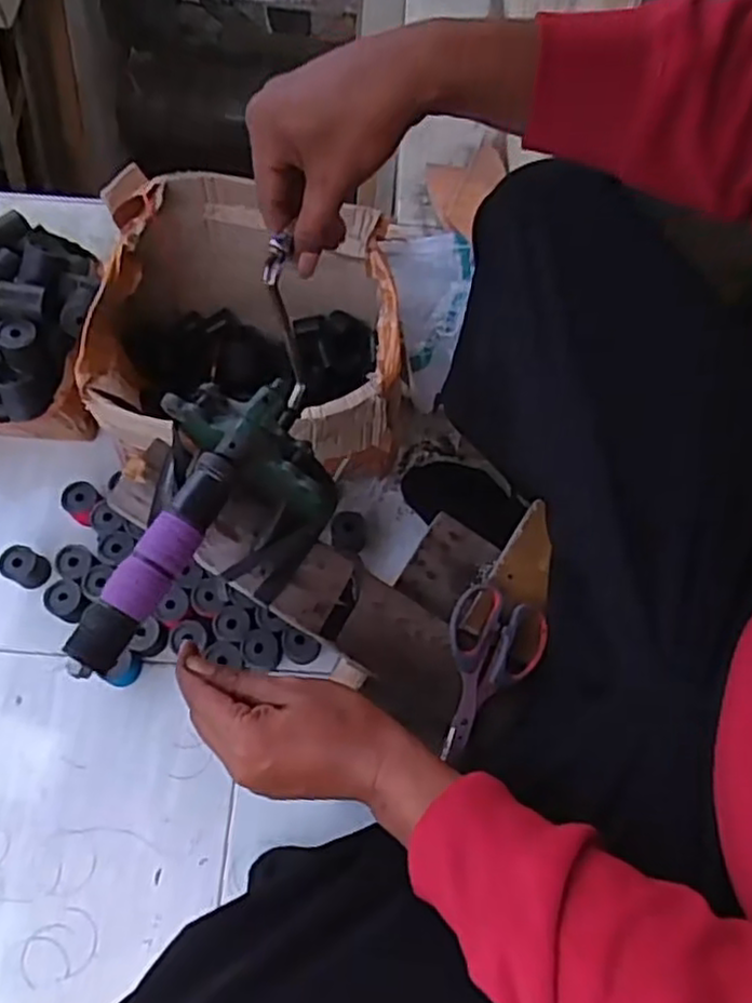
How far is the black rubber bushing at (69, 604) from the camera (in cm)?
91.8
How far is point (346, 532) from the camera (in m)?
0.954
